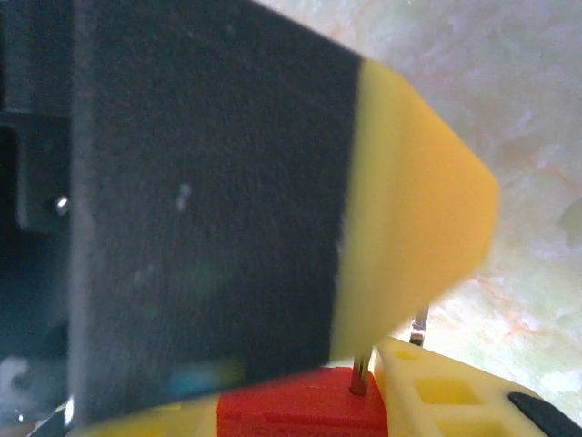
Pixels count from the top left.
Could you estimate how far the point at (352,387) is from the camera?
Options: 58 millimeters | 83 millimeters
83 millimeters

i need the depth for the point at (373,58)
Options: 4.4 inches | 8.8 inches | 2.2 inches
8.8 inches

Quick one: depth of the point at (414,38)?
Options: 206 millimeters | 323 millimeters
206 millimeters

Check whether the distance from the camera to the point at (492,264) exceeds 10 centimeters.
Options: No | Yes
Yes

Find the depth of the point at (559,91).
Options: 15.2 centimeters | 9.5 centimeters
15.2 centimeters

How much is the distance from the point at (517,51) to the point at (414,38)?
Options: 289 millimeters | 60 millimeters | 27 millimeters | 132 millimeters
60 millimeters

